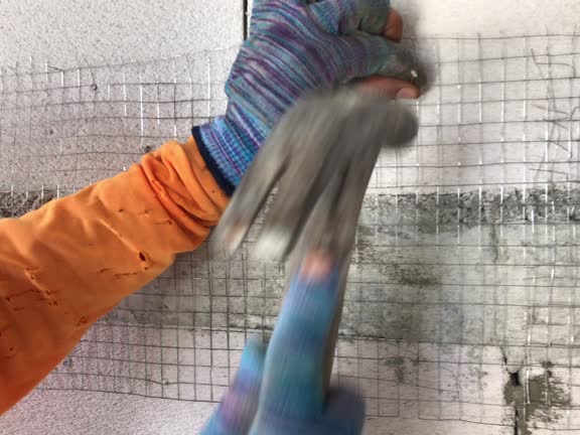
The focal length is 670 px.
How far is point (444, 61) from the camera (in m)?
0.691
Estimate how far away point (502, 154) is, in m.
0.680
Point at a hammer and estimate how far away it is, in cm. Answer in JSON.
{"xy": [314, 183], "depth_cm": 50.7}
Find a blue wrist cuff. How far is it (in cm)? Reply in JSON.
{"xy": [212, 164], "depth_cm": 66.1}
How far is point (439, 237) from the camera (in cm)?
70.0
